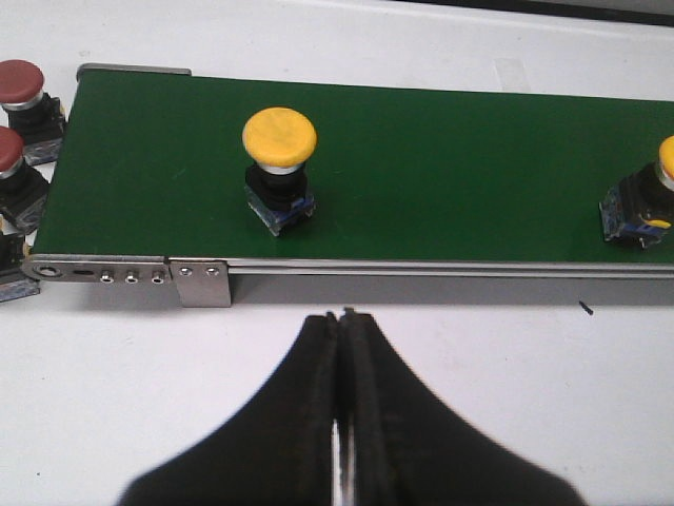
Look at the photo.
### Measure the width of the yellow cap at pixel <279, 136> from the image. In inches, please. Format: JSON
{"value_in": 1.5}

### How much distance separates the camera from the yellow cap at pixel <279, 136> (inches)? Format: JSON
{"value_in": 10.4}

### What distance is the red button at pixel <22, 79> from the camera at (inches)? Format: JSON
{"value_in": 13.8}

